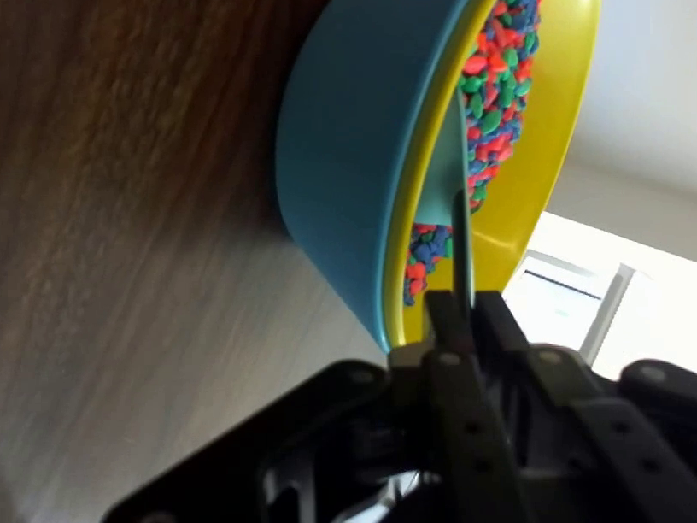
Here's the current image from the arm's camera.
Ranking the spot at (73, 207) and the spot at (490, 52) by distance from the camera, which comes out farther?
the spot at (490, 52)

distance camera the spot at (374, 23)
18.7 cm

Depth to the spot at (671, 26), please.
147.9 cm

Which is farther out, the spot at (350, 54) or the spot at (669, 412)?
the spot at (350, 54)

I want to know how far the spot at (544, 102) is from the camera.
31.2 cm

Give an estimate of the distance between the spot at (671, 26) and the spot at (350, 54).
158.1 cm

